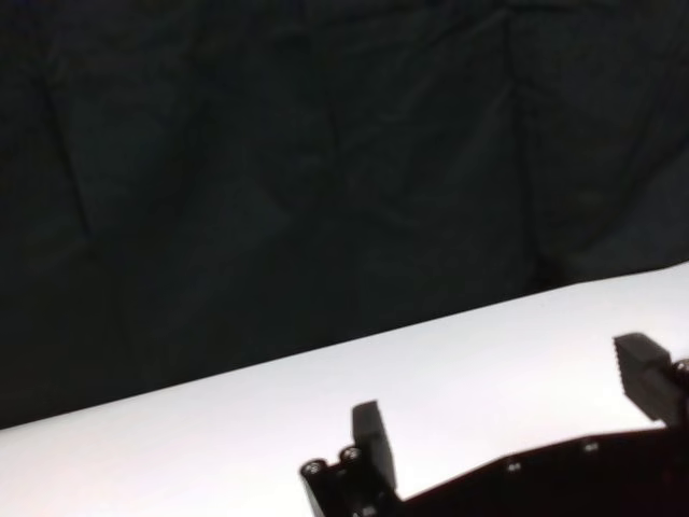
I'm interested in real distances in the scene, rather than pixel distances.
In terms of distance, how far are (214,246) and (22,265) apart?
0.145 meters

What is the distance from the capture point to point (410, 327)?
59.0cm

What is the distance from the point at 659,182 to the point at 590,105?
0.314 feet

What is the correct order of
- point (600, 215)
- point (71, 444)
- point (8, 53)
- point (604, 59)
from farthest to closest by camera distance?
point (600, 215) > point (604, 59) > point (71, 444) > point (8, 53)

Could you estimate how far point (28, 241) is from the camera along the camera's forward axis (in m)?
0.501

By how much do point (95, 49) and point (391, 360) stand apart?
1.060 feet

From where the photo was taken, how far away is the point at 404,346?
1.797 feet

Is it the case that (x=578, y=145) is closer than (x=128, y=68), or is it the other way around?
(x=128, y=68)

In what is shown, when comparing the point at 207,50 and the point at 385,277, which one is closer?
the point at 207,50

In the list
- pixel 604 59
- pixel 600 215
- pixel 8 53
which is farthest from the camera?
pixel 600 215

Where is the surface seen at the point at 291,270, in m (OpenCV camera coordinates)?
(-0.052, 0.000, 0.555)

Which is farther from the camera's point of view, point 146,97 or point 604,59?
point 604,59

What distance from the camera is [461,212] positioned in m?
0.576

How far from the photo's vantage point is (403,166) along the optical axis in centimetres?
54.8

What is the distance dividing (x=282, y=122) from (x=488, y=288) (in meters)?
0.245

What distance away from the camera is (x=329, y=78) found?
1.670 ft

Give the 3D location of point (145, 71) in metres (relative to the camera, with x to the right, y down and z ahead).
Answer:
(-0.153, -0.147, 0.484)

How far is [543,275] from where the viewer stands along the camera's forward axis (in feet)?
2.049

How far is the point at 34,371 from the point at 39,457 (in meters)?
0.074

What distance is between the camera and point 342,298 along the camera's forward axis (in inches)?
22.57

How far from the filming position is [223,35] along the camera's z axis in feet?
1.599

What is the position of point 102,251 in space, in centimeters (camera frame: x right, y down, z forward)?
(-19.7, -1.5, 51.5)

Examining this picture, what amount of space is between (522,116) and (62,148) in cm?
37.9
